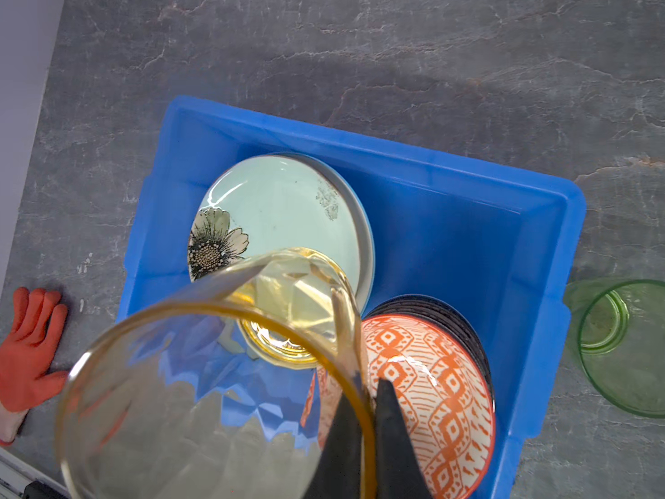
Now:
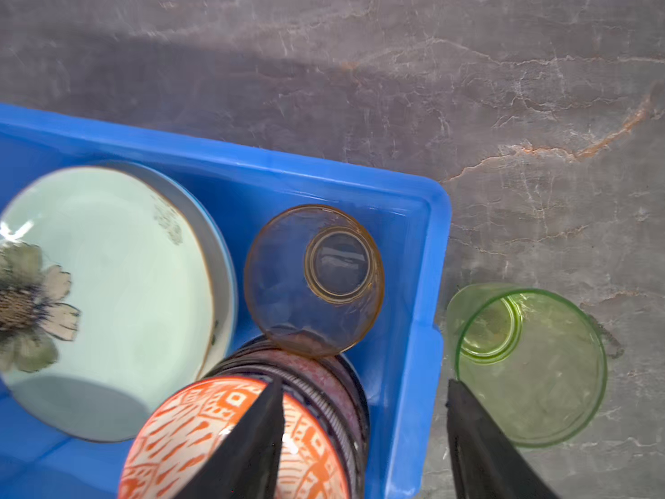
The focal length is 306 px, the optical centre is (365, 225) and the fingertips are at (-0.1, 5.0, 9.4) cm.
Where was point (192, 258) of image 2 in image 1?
[345, 231]
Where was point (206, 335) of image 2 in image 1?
[351, 291]
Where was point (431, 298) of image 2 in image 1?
[562, 278]
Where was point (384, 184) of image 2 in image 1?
[525, 181]
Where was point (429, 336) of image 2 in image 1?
[559, 309]
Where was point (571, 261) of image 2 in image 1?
out of view
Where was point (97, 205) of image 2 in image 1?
[275, 185]
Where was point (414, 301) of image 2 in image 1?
[544, 279]
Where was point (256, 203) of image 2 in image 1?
[388, 193]
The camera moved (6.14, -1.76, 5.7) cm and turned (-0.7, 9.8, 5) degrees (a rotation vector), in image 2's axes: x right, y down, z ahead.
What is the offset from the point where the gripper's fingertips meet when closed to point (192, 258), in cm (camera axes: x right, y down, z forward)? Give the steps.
Match in image 1: (345, 231)
Lens distortion: small
Without the rotation = (345, 231) rotated by (0.7, -9.8, -5) degrees = (292, 231)
Parallax in x = 292 - 192 = 100 px
Pixels from centre = 292 - 365 = -73 px
Depth = (focal length * move right - pixels from centre * move ahead) / parallax = (306 * 6.14 - (-73) * 5.7) / 100 = (1878.84 - (-416.1)) / 100 = 2294.94 / 100 = 22.9 cm
Right of the camera = (x - centre x) * depth / focal length = (192 - 365) * 22.9 / 306 = -12.9 cm
Down from the camera = (y - centre y) * depth / focal length = (258 - 225) * 22.9 / 306 = 2.5 cm
Offset = (right, down, depth) - fingertips = (-12.9, 2.5, 22.9) - (-0.1, 5.0, 9.4) = (-12.8, -2.5, 13.5) cm
Between the fingers? no
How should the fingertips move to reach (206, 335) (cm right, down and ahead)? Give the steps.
Match in image 1: (351, 291)
Lens distortion: small
Without the rotation = (351, 291) rotated by (0.7, -9.8, -5) degrees = (304, 292)
Parallax in x = 304 - 206 = 98 px
Pixels from centre = 304 - 365 = -61 px
Depth = (focal length * move right - pixels from centre * move ahead) / parallax = (306 * 6.14 - (-61) * 5.7) / 98 = (1878.84 - (-347.7)) / 98 = 2226.54 / 98 = 22.7 cm
Right of the camera ~ -11.8 cm
Down from the camera ~ 7.7 cm
Offset = (right, down, depth) - fingertips = (-11.8, 7.7, 22.7) - (-0.1, 5.0, 9.4) = (-11.7, 2.7, 13.3) cm
Between the fingers? no
